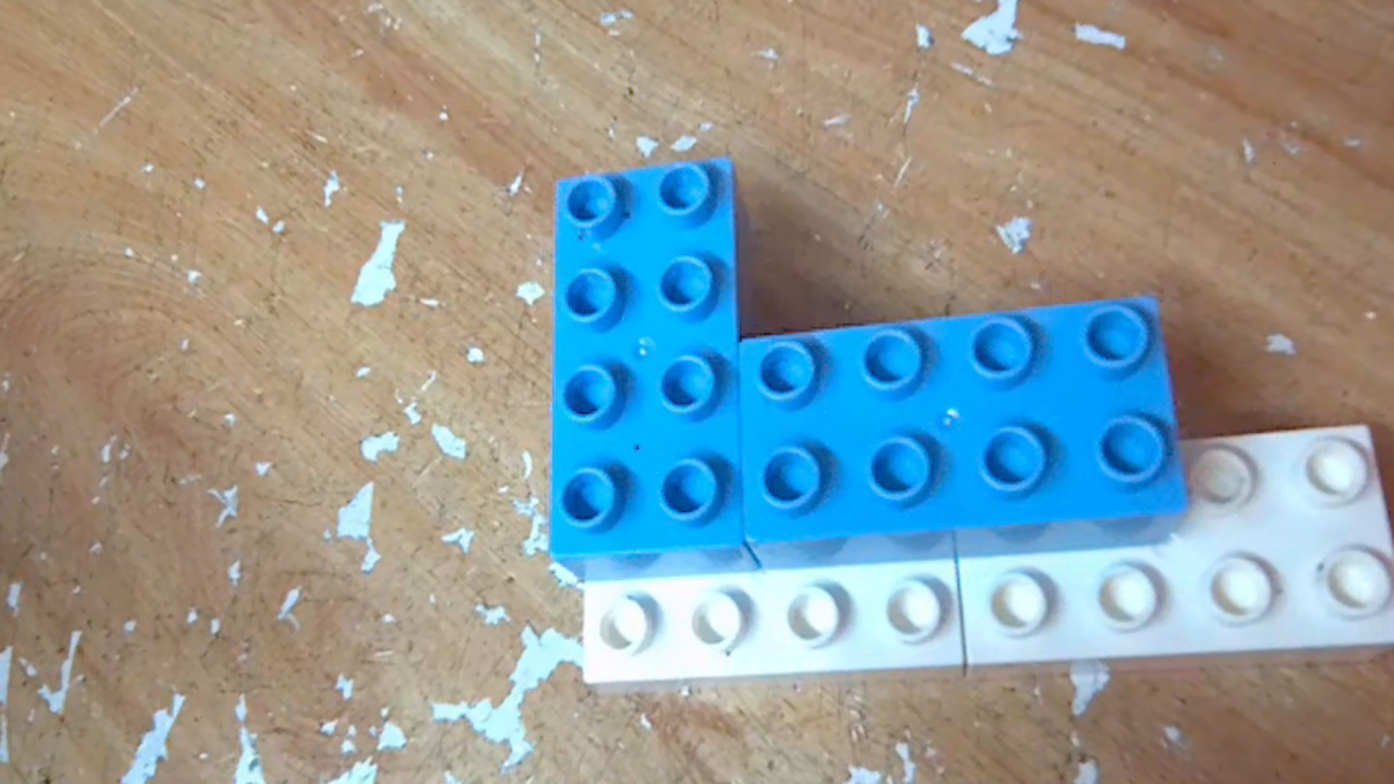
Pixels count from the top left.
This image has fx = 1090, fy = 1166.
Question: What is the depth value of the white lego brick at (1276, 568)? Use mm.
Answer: 175 mm

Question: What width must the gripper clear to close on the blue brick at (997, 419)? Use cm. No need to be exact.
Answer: 3 cm

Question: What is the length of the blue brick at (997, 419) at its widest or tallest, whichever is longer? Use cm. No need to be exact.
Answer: 6 cm

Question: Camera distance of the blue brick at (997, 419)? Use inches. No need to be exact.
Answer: 6 in

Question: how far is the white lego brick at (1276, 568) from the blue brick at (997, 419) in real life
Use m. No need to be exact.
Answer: 0.05 m

